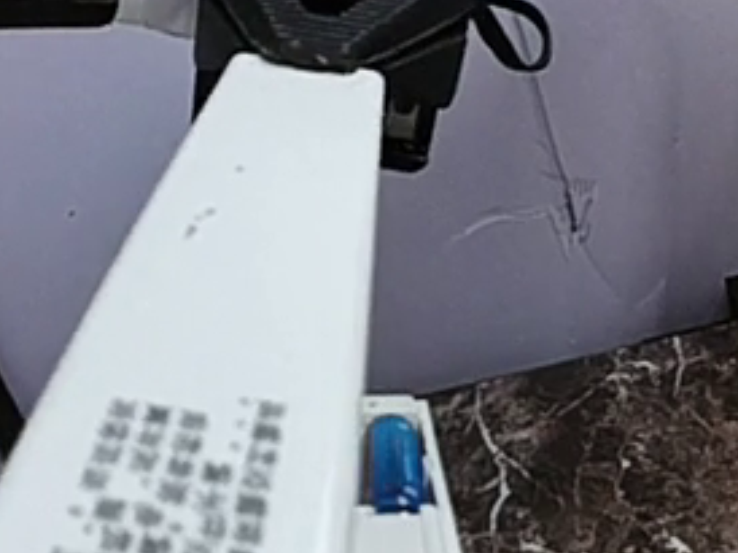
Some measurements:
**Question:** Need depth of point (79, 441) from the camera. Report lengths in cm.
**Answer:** 6.9 centimeters.

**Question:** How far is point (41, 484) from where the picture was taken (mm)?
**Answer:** 64 millimeters.

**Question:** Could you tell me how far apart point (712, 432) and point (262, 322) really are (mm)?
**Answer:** 570 millimeters.

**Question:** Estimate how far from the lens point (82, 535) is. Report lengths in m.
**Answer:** 0.061 meters.

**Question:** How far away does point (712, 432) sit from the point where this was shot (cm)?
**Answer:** 59.4 centimeters.

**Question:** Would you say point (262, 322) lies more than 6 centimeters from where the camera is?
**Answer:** Yep.

